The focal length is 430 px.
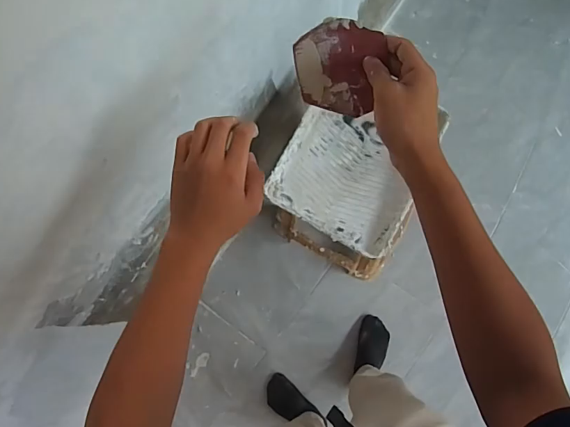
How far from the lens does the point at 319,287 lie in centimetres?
132.4

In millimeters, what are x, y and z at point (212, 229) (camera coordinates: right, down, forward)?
(-68, 15, 398)

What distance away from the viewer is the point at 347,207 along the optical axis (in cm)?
88.7

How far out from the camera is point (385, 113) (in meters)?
0.349

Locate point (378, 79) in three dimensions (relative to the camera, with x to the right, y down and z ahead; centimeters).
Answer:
(8.5, -11.9, 36.4)

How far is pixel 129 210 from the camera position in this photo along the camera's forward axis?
2.331 feet

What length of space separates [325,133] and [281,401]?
31.88 inches

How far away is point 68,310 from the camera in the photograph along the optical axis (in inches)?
28.13

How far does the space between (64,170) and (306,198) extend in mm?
512

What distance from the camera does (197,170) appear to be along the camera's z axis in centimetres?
40.1

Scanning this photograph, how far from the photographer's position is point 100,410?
0.958 ft

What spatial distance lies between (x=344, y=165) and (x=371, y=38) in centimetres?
53.6

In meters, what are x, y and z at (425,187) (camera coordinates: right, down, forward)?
(0.118, -0.022, 0.345)

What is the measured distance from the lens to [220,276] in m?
1.365

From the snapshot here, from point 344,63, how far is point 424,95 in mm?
96

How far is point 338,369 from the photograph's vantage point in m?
1.248
